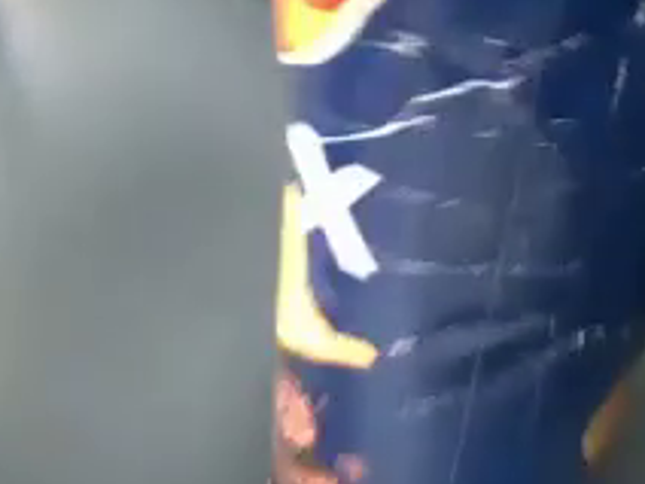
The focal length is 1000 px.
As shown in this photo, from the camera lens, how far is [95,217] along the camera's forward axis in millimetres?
318

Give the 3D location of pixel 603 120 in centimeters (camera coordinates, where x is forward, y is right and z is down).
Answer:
(11.4, 3.1, -1.3)

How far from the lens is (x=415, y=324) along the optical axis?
145 mm

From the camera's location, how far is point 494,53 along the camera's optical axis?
10.8 centimetres

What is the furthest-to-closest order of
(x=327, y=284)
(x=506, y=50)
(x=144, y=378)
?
1. (x=144, y=378)
2. (x=327, y=284)
3. (x=506, y=50)

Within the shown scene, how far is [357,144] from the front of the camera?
0.412 feet

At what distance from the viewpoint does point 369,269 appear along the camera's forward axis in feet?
0.464

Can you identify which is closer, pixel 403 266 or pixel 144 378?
pixel 403 266

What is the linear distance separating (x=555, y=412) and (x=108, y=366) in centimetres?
15.1

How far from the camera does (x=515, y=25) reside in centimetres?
10.5

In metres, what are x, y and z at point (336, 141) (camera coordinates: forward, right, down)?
(0.128, 0.002, -0.012)

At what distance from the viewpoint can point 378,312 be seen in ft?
0.481

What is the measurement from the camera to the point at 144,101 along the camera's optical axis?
362 millimetres

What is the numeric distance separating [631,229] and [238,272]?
182 millimetres

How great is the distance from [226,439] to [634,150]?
16.4 cm

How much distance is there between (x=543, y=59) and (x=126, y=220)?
22.6 centimetres

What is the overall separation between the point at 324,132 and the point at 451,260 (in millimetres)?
24

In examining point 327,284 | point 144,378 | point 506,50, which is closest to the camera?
point 506,50

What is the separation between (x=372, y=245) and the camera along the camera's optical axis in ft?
0.451

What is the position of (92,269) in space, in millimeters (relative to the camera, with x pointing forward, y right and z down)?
(301, -70, 9)

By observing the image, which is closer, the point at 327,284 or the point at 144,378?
the point at 327,284

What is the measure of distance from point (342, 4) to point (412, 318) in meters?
0.050
